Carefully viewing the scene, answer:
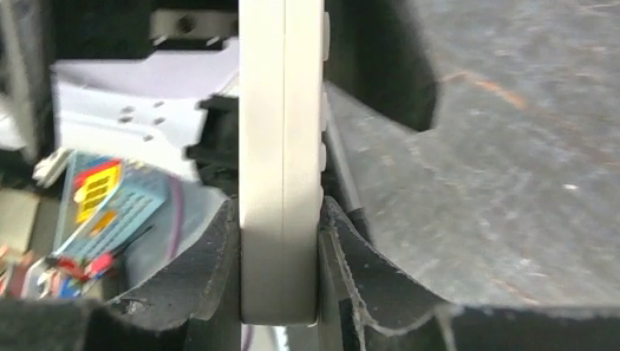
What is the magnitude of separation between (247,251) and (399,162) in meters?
0.365

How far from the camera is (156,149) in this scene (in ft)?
1.407

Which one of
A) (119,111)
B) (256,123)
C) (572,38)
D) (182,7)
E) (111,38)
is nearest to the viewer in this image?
(256,123)

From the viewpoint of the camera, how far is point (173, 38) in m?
0.173

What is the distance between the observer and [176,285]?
8.4 cm

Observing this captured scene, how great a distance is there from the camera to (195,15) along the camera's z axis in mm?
177

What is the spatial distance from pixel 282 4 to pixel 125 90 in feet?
2.346

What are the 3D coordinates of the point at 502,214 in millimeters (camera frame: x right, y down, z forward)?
(139, 28, 378)

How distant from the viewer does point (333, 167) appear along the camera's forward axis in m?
0.535

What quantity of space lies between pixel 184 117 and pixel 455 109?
0.773 feet

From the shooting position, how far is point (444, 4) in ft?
1.667

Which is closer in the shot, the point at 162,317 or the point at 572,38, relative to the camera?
the point at 162,317

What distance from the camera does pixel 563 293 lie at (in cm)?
32.8

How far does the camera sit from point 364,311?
0.236 ft

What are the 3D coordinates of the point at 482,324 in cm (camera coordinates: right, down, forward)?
(1.2, 1.0, 3.6)

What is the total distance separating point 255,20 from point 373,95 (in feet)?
0.147

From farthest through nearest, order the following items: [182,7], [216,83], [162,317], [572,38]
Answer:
[216,83] → [572,38] → [182,7] → [162,317]

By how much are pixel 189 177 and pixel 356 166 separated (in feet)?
0.544

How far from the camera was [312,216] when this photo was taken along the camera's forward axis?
0.119 metres

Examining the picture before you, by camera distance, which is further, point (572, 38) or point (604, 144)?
point (572, 38)

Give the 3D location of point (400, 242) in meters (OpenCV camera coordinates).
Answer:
(0.075, 0.056, 0.435)

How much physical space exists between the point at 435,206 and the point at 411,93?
0.308 m

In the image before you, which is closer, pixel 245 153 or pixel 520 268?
pixel 245 153
